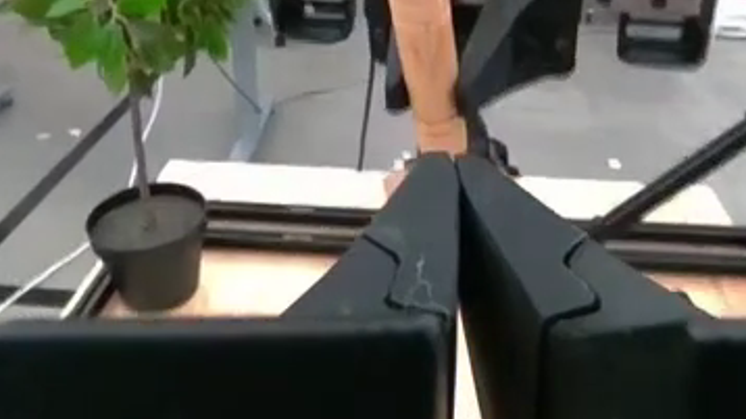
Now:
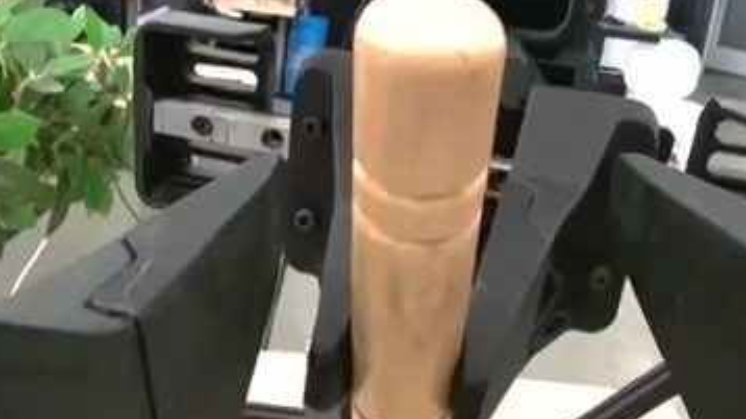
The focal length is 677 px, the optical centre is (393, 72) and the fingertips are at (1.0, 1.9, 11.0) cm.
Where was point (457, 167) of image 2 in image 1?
out of view
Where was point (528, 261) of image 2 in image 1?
[497, 33]
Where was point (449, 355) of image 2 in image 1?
[448, 81]
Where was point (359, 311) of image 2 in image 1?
[403, 64]
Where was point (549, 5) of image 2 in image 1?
out of view
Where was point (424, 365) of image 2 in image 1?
[436, 86]
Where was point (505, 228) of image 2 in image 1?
[485, 18]
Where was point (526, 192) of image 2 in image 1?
out of view
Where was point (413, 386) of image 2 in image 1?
[433, 98]
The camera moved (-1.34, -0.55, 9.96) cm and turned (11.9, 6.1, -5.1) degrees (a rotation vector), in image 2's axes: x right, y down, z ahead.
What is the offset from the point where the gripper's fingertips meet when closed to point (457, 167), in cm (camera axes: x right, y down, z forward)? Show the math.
In image 1: out of view, so can't triangulate
Depth ~ 7.6 cm
Right of the camera = (x - centre x) * depth / focal length = (457 - 393) * 7.6 / 677 = 0.7 cm
Down from the camera = (y - centre y) * depth / focal length = (167 - 72) * 7.6 / 677 = 1.1 cm
Offset = (right, down, depth) - fingertips = (0.7, 1.1, 7.6) - (1.0, 1.9, 11.0) = (-0.3, -0.8, -3.4) cm
Between the fingers? no
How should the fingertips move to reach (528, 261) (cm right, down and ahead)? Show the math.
In image 1: (497, 33)
Lens distortion: small
With the camera's turn undone = (497, 33) rotated by (-11.9, -6.1, 5.1) degrees = (421, 180)
Parallax in x = 421 - 528 = -107 px
Pixels from centre = 421 - 393 = 28 px
Depth = (focal length * move right - pixels from centre * move ahead) / parallax = (677 * (-1.34) - 28 * 9.96) / (-107) = (-907.18 - 278.88) / (-107) = -1186.06 / (-107) = 11.1 cm
Right of the camera = (x - centre x) * depth / focal length = (528 - 393) * 11.1 / 677 = 2.2 cm
Down from the camera = (y - centre y) * depth / focal length = (261 - 72) * 11.1 / 677 = 3.1 cm
Offset = (right, down, depth) - fingertips = (2.2, 3.1, 11.1) - (1.0, 1.9, 11.0) = (1.2, 1.2, 0.1) cm
Between the fingers? maybe
